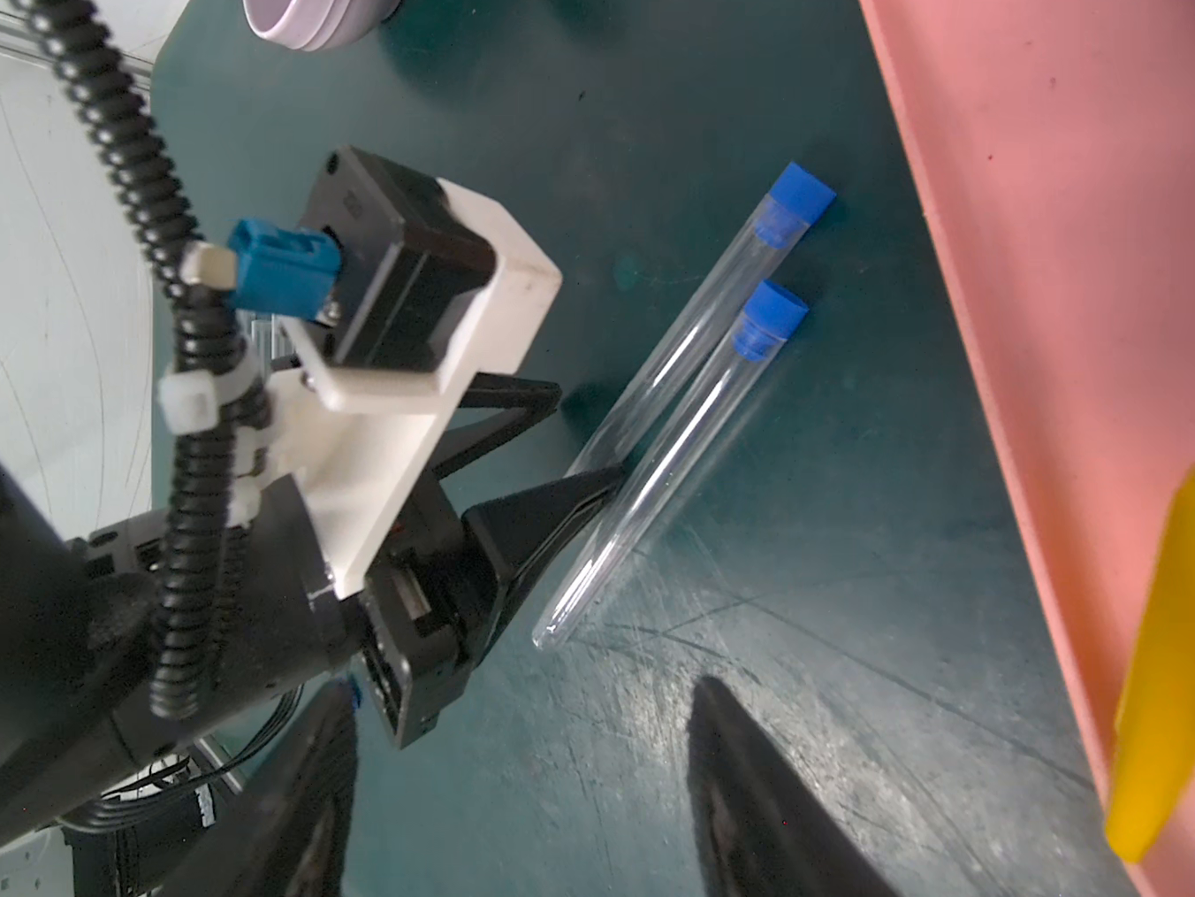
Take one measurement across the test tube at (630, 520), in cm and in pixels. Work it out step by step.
Physical size ≈ 16.6 cm
Opposite edges: (543, 649), (787, 291)
Size in the image = √((787 − 543)² + (649 − 291)²) = 433 px
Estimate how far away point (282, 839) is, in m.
0.071
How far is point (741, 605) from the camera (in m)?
0.194
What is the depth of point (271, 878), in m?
0.069
